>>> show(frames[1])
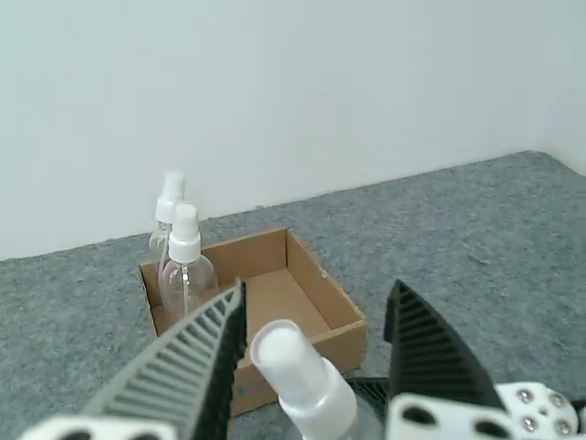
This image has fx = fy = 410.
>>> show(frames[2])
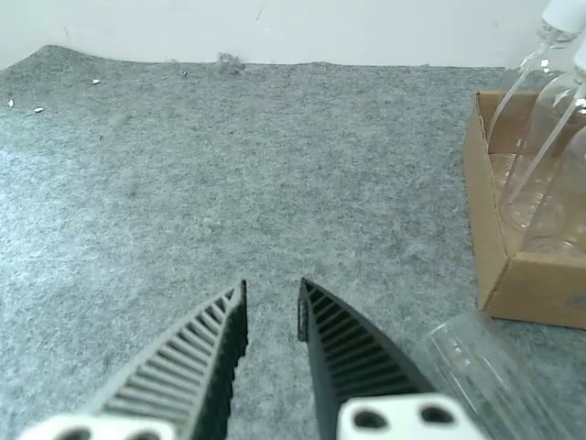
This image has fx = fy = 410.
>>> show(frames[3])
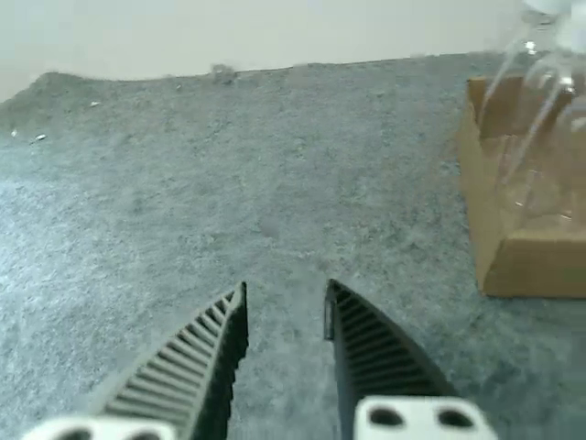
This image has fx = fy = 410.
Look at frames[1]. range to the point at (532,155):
29.7 in.
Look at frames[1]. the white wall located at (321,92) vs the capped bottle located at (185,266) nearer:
The capped bottle.
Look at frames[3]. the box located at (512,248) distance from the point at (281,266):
5.2 in.
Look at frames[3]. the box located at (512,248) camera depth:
8.1 in.
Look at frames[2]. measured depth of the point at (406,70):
18.0 in.
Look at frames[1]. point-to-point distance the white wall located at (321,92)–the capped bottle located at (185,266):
12.9 in.
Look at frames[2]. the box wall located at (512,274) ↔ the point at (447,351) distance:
2.0 in.
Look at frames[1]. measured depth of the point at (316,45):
20.2 in.
